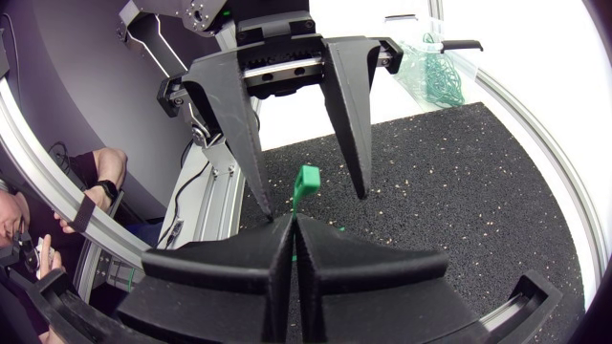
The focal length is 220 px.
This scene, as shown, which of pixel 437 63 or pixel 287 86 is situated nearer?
pixel 287 86

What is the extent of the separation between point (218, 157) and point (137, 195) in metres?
1.294

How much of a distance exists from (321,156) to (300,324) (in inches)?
11.69

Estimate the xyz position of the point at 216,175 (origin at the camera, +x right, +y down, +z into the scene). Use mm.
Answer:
(-168, 29, 433)

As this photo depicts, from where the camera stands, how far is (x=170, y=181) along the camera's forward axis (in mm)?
1464

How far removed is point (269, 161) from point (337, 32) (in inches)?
20.14

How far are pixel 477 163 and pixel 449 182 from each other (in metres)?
0.079

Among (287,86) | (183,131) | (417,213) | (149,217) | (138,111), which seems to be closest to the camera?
(287,86)

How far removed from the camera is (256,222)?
355 mm

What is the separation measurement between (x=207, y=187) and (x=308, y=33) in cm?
38.4

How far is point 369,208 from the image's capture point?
31.1cm

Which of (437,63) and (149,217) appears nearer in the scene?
(437,63)

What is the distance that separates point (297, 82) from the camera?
13.3 cm

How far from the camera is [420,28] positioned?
0.484 m

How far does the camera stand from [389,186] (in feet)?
1.066

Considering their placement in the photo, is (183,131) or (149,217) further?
(183,131)

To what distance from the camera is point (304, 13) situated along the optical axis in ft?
0.360

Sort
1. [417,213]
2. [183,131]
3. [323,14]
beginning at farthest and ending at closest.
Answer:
[183,131]
[323,14]
[417,213]

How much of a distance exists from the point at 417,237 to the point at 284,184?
0.802 ft

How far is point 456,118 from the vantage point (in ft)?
1.230

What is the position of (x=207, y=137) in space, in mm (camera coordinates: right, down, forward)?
(-173, -47, 392)

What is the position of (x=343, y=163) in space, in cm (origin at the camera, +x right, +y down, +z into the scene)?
(8.4, 0.5, 38.8)

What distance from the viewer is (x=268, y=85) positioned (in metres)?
0.130
